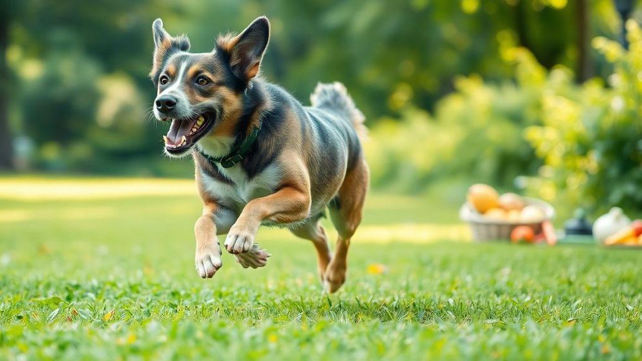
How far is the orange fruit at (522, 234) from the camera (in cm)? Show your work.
Edge pixels: (510, 234), (535, 234)
Physical span ≈ 36.3 cm
Span in the image = 535 − 510 = 25 px
Focal length ≈ 830 px
Depth = focal length × physical span / span in the image = 830 × 36.3 / 25 = 1205.2 cm
